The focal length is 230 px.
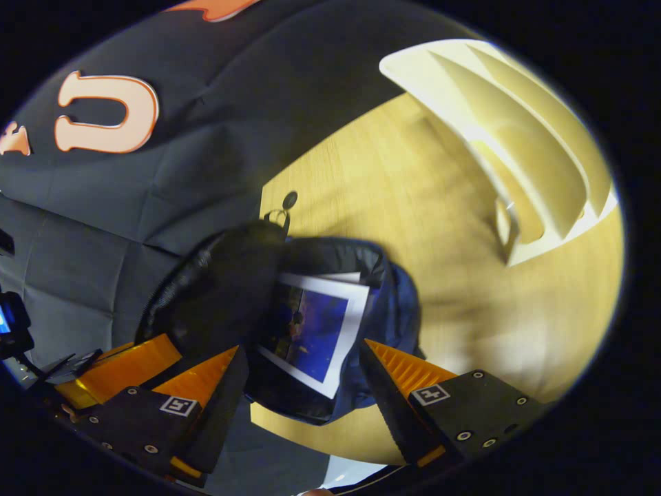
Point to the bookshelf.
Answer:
(527,151)

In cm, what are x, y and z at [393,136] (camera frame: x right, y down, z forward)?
(13.6, -25.0, 37.7)

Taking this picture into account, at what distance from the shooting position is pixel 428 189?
12.12 inches

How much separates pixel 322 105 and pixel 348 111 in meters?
0.068

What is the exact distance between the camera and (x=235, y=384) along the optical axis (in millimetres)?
100

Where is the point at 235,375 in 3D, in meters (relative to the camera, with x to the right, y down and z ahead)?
(-0.055, 0.090, 0.106)

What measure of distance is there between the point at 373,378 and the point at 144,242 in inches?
32.17

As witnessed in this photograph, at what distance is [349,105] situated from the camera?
1.326ft

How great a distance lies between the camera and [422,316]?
0.262m

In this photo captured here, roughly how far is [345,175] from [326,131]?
0.171 m

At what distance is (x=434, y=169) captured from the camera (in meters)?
0.306

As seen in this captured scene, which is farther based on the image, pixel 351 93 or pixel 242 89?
pixel 351 93

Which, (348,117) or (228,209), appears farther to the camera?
(228,209)

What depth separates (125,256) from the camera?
19.31 inches

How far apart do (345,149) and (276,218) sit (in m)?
0.275

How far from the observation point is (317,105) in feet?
1.263

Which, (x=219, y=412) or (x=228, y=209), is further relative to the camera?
(x=228, y=209)

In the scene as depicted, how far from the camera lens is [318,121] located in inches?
17.41
